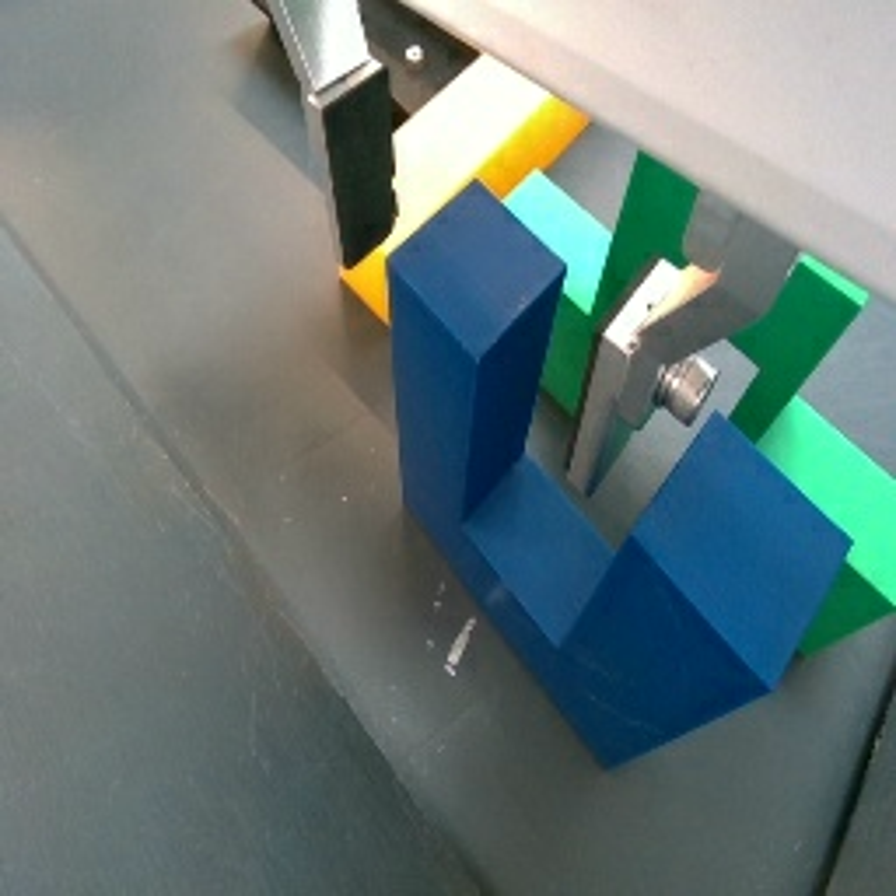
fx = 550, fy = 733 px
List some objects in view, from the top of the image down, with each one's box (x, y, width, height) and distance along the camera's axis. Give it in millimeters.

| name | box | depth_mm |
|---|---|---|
| yellow block | [343, 56, 245, 266] | 239 |
| green block | [504, 172, 105, 241] | 209 |
| blue U-shaped block | [388, 186, 462, 580] | 98 |
| green block | [732, 256, 136, 185] | 130 |
| green block | [756, 399, 140, 255] | 165 |

